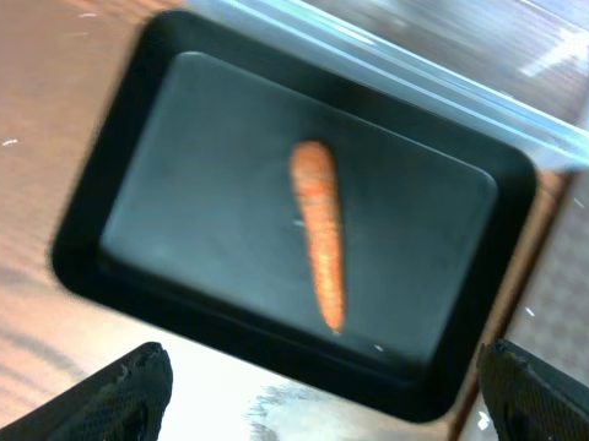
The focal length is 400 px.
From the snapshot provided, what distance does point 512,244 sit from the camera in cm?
24.8

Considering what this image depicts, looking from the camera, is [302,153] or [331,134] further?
[331,134]

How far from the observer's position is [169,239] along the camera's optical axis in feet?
0.933

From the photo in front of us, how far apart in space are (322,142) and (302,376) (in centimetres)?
15.8

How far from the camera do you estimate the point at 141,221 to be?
0.285m

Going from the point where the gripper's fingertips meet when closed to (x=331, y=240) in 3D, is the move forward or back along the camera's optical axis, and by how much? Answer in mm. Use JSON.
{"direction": "forward", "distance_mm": 166}

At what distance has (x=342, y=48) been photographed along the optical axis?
0.202 meters

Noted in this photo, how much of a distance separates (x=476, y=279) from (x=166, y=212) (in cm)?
22.2

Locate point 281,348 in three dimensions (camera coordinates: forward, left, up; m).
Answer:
(0.278, 0.009, -0.089)

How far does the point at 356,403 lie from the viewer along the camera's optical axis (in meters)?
0.245

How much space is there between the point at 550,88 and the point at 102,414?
0.330m

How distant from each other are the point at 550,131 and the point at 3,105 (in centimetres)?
34.6

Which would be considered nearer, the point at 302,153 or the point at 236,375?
the point at 302,153

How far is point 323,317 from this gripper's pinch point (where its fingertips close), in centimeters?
18.2

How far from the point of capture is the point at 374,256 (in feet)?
0.925

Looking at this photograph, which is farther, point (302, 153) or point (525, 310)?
point (525, 310)

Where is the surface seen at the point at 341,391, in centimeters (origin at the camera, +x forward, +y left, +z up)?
(25.3, -3.0, -11.0)

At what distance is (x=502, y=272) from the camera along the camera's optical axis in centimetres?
24.8

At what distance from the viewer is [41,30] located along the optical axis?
28.9 centimetres

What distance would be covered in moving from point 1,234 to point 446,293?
0.316 metres

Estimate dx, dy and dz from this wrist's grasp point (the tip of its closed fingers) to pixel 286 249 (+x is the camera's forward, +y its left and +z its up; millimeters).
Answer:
(188, 11, 14)

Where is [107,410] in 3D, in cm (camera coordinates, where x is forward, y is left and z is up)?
(7.1, 3.3, -3.3)

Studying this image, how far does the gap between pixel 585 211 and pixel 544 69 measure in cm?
10.9

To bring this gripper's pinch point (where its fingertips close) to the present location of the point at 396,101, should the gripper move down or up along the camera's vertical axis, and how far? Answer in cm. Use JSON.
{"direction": "up", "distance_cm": 10.9}

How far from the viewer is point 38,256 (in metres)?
0.289
